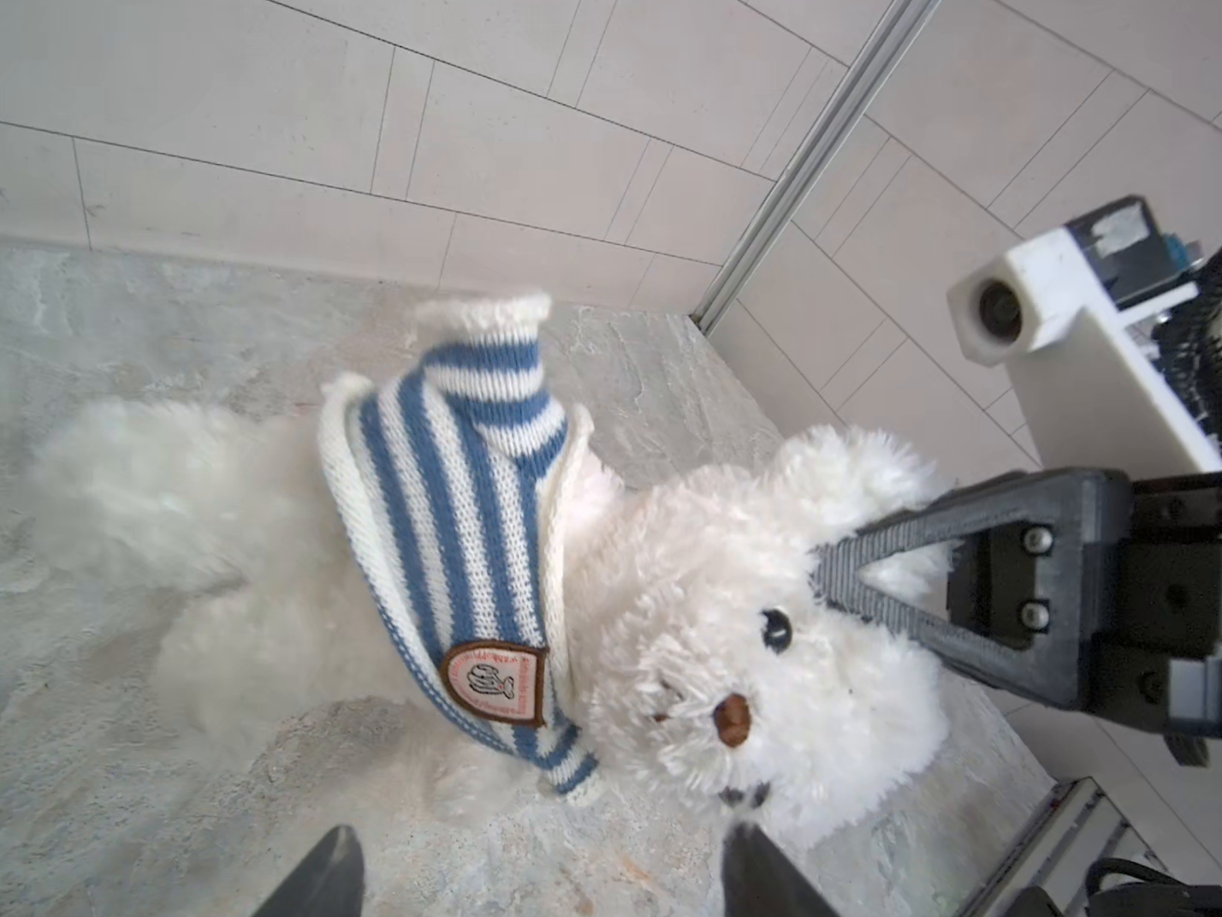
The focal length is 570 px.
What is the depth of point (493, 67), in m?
0.542
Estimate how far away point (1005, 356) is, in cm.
19.6
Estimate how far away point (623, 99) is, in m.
0.617
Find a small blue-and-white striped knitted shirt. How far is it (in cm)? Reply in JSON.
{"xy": [441, 446], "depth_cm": 16.1}
